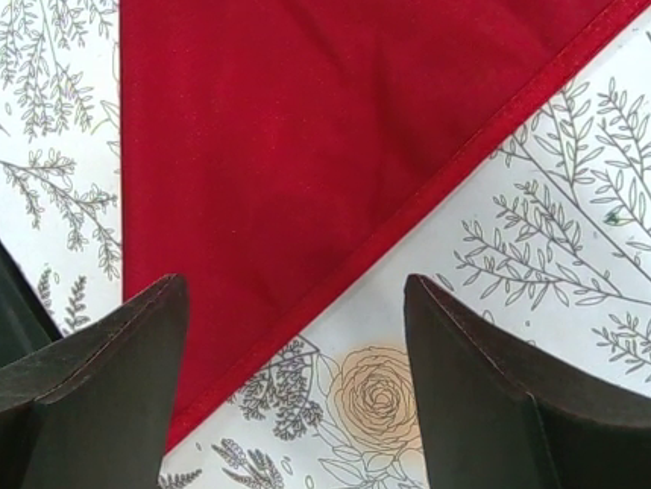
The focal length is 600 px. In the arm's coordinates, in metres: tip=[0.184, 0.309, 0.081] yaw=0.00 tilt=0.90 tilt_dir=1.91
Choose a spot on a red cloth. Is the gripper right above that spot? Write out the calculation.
Red cloth: pixel (371, 5)
Where the gripper would land: (366, 261)
Gap right in the picture ≈ 0.002 m
Gap up in the picture ≈ 0.088 m
Picture right, in the arm's axes = (cos(yaw), sin(yaw)) = (cos(0.00), sin(0.00)) = (1.000, 0.000)
Picture up, in the arm's axes = (-sin(yaw), cos(yaw)) = (0.000, 1.000)
Move = gap right × picture right + gap up × picture up = 0.002 × (1.000, 0.000) + 0.088 × (0.000, 1.000) = (0.002, 0.088) m
Goal = tip + move = (0.184, 0.309) + (0.002, 0.088) = (0.186, 0.397) m
Length of the move = √(0.002² + 0.088²) = 0.088 m
Lined up (within 0.02 m)? 0.088 ≥ 0.02, so no
